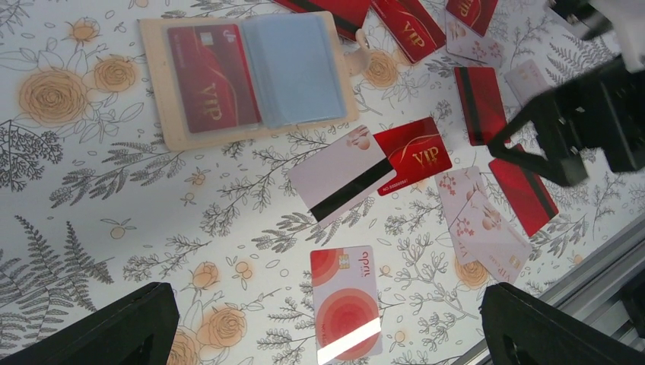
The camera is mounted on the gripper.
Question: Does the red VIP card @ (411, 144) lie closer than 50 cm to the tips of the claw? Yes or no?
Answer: yes

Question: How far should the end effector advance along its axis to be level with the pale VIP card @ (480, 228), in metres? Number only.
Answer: 0.195

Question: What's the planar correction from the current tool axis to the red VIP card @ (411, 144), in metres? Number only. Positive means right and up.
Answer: [0.076, -0.026]

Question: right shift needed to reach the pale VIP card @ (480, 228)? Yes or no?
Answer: yes

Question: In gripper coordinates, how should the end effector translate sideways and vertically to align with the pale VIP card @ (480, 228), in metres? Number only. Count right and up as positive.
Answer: [0.145, -0.101]

